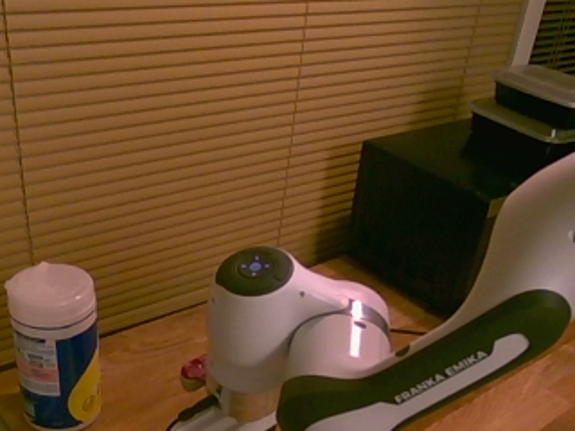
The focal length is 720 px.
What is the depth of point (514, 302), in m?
0.530
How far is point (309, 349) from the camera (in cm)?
64.0
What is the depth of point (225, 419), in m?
0.751
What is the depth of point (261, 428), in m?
0.813
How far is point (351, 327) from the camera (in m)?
0.645
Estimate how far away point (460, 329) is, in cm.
54.9
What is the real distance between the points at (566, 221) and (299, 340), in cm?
25.0
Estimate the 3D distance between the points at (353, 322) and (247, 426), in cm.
20.5
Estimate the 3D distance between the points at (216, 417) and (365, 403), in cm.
21.0
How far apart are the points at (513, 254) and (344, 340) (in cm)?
16.2
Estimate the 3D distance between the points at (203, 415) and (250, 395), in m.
0.063
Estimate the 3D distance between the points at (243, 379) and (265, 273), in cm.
11.8
